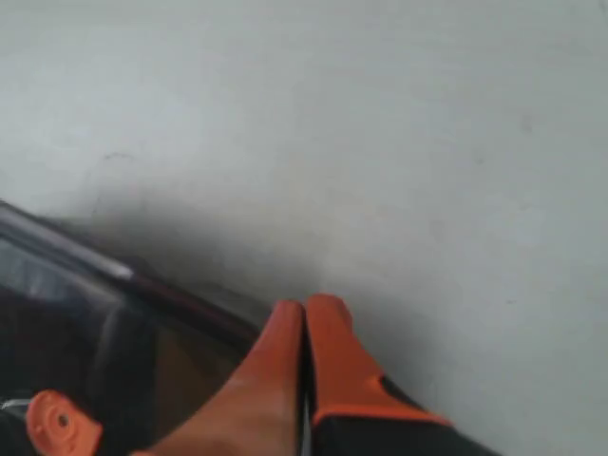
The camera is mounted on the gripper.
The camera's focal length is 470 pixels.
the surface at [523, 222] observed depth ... 21.8 cm
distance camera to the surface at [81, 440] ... 19.3 cm
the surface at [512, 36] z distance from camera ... 21.8 cm
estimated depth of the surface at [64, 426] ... 19.7 cm
